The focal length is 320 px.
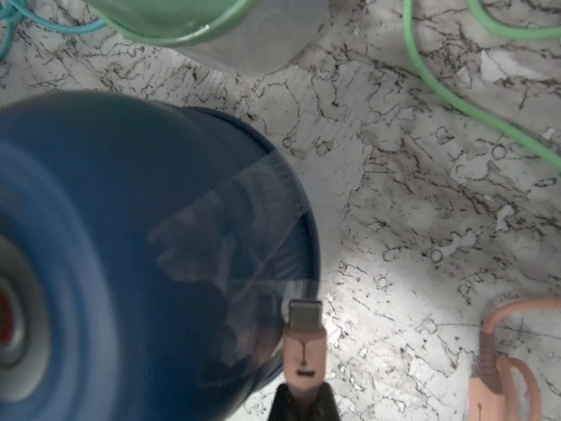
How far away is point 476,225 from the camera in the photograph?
0.426 ft

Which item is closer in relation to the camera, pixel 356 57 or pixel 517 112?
pixel 517 112

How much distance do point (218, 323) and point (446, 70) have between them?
0.426 ft

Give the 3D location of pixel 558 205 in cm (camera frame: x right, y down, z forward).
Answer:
(11.0, -0.2, 11.8)

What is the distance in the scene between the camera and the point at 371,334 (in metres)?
0.15

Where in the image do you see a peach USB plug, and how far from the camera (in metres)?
[305, 337], 0.078 metres

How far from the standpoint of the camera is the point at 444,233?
0.14 m

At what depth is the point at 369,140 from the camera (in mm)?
145

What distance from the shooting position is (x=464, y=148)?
0.13 metres

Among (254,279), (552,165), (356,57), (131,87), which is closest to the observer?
(254,279)

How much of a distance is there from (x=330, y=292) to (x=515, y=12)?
0.13 metres

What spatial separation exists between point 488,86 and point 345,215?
0.08 metres

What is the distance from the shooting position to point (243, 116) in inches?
6.65

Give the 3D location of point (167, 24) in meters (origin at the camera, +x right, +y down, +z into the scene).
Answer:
(-0.033, -0.051, 0.100)

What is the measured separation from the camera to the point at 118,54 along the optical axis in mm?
196

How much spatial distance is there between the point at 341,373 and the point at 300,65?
14.3cm

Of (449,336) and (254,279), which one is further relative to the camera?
(449,336)

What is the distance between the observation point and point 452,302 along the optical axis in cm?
13.6
